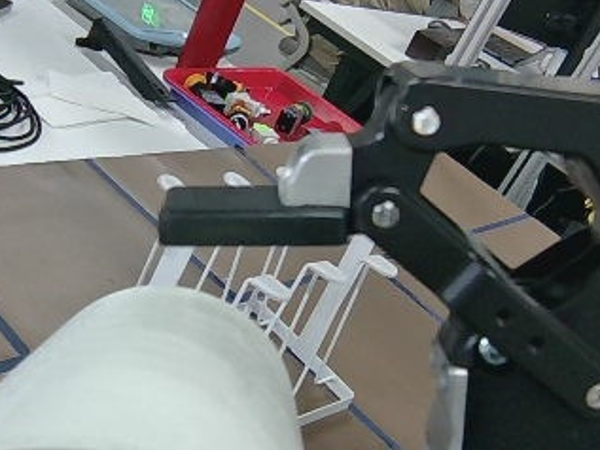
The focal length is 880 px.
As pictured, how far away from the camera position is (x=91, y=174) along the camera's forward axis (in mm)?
891

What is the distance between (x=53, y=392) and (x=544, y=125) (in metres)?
0.10

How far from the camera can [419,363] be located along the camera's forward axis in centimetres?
86.9

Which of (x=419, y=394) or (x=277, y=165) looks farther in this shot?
(x=277, y=165)

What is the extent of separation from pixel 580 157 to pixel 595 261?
2.4cm

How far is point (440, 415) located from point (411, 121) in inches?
2.47

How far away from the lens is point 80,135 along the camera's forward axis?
44.13 inches

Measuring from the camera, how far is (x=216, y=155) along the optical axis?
106.0cm

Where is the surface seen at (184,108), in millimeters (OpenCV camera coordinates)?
(-171, -173, 1297)

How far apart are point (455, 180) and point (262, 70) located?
15.58 inches

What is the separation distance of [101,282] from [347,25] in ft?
5.41

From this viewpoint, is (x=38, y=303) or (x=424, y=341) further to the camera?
(x=424, y=341)

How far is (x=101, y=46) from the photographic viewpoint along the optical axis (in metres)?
1.37

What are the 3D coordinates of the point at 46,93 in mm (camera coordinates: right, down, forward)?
(-343, -178, 1173)

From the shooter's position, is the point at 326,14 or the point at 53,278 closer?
the point at 53,278

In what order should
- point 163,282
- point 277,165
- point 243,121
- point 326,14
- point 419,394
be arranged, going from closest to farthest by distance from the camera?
point 163,282
point 419,394
point 277,165
point 243,121
point 326,14

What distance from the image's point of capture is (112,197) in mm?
872

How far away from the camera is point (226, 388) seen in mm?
139

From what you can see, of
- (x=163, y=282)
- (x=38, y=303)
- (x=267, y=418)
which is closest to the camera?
(x=267, y=418)

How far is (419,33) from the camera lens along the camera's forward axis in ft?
7.28

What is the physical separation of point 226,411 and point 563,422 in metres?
0.08

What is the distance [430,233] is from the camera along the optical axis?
0.551 feet

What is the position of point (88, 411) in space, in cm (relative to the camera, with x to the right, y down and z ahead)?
(-2.8, 2.5, 11.6)
